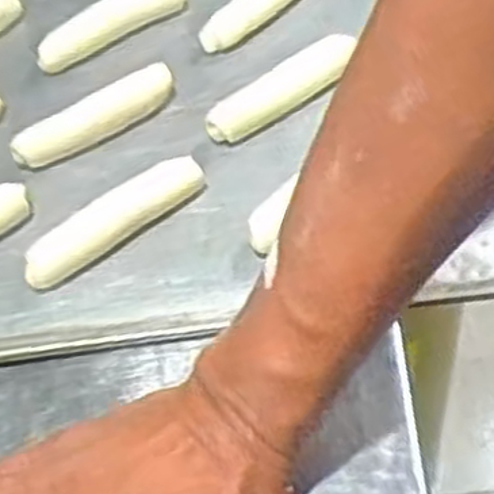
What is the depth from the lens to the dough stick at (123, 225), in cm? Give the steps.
Opposite edges: (25, 278), (197, 163)
Real span parallel to the image plane ≈ 10.5 cm
Span in pixels = √((197 - 25)² + (278 - 163)²) = 207 px
Focal length ≈ 980 px
Depth = focal length × real span / span in pixels = 980 × 10.5 / 207 = 49.7 cm
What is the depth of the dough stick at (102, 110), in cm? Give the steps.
Opposite edges: (14, 161), (173, 78)
Real span parallel to the image plane ≈ 9.8 cm
Span in pixels = √((173 - 14)² + (161 - 78)²) = 179 px
Depth = focal length × real span / span in pixels = 980 × 9.8 / 179 = 53.7 cm
